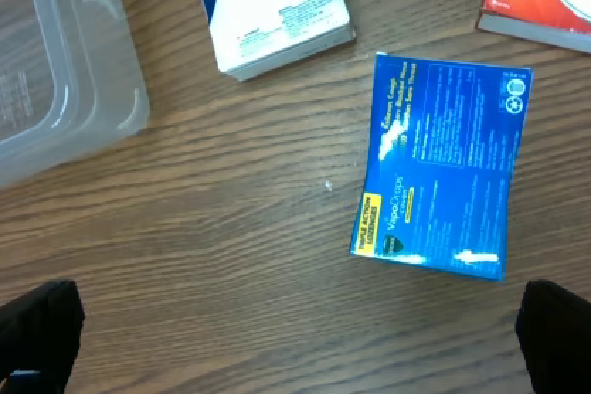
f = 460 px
Move the blue box at (449,105), not the camera: which way, horizontally, gets it centred in the image? Answer: left
Would the robot find the blue box at (449,105) narrow enough for its fingers, which open to 3 centimeters? Yes or no? Answer: no
